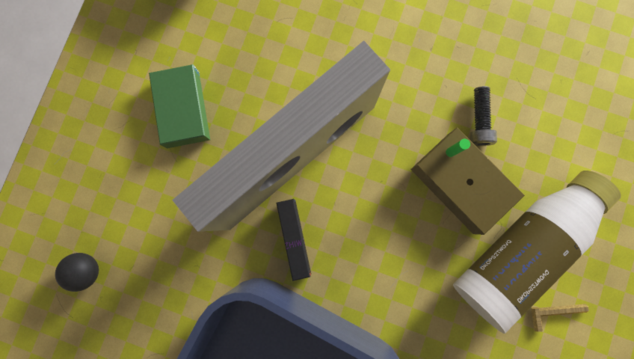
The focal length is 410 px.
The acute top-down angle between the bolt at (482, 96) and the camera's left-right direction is 89°.
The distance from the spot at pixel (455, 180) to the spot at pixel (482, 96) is 7cm.
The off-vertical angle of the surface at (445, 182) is 90°.
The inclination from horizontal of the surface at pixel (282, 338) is 0°.
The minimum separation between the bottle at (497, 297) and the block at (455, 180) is 1cm.
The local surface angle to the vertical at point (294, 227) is 89°.
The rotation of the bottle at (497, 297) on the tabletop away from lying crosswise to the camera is 44°.
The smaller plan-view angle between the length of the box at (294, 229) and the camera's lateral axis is 78°.
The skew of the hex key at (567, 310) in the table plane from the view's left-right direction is 5°.
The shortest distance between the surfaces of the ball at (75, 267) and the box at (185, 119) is 10cm.
